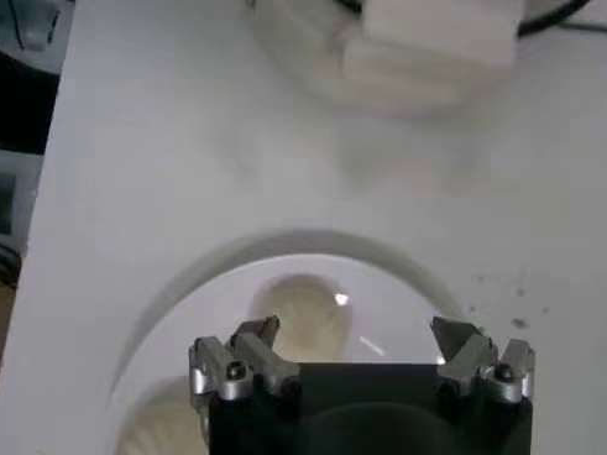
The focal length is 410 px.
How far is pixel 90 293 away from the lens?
1.163 feet

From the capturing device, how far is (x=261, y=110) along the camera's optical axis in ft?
1.261

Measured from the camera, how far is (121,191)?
14.45 inches

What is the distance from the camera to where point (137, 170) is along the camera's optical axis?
37.0cm

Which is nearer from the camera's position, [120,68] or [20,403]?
[20,403]

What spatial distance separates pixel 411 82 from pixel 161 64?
0.801 ft

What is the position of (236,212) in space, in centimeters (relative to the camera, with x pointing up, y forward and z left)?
(1.4, 37.1, 5.9)

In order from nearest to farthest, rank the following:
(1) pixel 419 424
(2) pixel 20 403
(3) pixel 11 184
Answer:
(1) pixel 419 424
(2) pixel 20 403
(3) pixel 11 184

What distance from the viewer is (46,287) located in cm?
35.3

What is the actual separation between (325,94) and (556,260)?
11.04 inches

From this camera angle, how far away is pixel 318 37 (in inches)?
11.35

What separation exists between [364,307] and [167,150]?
0.738 feet

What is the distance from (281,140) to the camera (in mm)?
382

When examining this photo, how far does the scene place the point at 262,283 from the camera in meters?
0.346

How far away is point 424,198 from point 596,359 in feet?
0.771

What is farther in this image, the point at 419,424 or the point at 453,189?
the point at 453,189

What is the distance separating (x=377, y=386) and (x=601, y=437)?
36.9 centimetres

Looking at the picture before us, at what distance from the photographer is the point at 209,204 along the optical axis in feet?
1.215

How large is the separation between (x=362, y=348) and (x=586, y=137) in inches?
12.77

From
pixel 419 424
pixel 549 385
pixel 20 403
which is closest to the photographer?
pixel 419 424

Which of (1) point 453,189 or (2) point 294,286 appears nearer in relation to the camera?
(2) point 294,286

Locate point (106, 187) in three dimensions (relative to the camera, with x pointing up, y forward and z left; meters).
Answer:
(0.035, 0.367, 0.170)

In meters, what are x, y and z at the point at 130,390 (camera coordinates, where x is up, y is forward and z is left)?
(-0.127, 0.327, 0.135)
